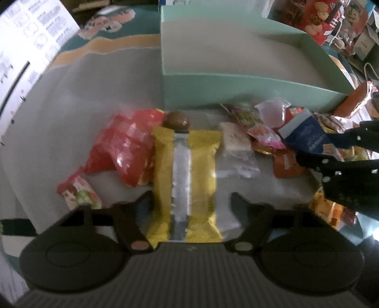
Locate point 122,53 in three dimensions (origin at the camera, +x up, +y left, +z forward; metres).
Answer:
(0.169, 0.118, 0.253)

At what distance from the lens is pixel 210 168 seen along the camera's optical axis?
0.155m

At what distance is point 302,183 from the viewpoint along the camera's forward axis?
0.188m

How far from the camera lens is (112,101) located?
0.206 meters

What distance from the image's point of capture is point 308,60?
332 mm

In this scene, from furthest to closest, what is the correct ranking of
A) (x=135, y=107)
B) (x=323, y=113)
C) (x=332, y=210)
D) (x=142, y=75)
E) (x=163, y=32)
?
(x=163, y=32)
(x=323, y=113)
(x=142, y=75)
(x=135, y=107)
(x=332, y=210)

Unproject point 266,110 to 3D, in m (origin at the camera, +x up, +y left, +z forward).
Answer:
(0.053, -0.094, 0.201)

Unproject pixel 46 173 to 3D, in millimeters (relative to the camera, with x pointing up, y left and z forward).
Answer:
(-25, 169, 154)

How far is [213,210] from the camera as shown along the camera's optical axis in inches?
5.71

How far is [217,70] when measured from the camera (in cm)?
25.1

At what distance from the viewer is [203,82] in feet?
0.577

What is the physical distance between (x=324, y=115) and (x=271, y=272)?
299mm

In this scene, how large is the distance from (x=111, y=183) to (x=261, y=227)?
0.473 ft

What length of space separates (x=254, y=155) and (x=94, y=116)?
0.196 metres

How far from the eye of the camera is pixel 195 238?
13.7 centimetres

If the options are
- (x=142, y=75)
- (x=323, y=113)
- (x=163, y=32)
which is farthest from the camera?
(x=163, y=32)

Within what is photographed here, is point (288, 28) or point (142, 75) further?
point (288, 28)

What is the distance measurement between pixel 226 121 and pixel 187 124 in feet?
0.158

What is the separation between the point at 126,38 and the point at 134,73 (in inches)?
4.94

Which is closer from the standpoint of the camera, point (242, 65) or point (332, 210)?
point (332, 210)

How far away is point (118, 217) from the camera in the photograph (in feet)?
0.266
